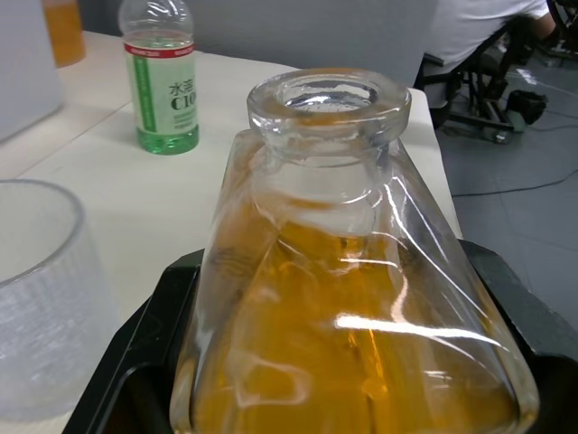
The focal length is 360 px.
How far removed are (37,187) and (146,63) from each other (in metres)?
0.198

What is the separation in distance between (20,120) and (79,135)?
5.3 cm

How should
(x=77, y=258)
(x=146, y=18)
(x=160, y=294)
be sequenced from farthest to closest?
(x=146, y=18) > (x=77, y=258) > (x=160, y=294)

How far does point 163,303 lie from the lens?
6.1 cm

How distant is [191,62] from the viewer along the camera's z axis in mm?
329

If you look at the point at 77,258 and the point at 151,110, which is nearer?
the point at 77,258

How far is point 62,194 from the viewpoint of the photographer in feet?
0.502

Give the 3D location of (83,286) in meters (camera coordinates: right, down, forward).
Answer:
(-0.085, 0.029, 0.148)

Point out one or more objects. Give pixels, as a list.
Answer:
- bottle (352, 298)

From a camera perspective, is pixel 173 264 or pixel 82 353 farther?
pixel 82 353

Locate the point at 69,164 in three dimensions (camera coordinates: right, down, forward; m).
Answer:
(-0.203, -0.048, 0.332)

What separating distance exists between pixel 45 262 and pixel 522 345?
0.466 feet

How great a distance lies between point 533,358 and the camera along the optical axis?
5.3cm

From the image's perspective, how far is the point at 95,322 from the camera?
16.3 centimetres

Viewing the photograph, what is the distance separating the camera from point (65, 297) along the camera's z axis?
0.462 ft

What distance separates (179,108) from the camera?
34.0 centimetres

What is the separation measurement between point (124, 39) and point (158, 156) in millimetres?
107

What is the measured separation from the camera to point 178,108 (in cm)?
33.9
